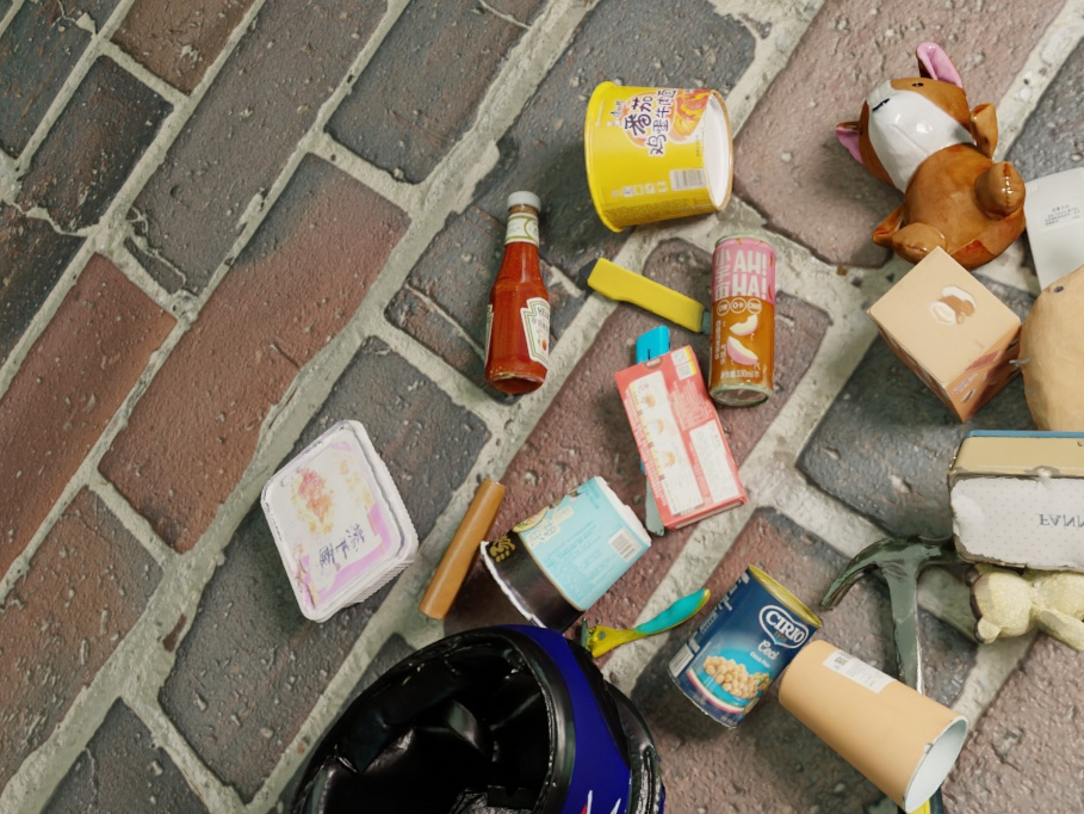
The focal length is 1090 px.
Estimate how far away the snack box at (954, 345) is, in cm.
87.2
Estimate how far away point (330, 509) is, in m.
1.063
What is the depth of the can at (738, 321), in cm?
97.5
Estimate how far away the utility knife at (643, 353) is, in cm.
100.4
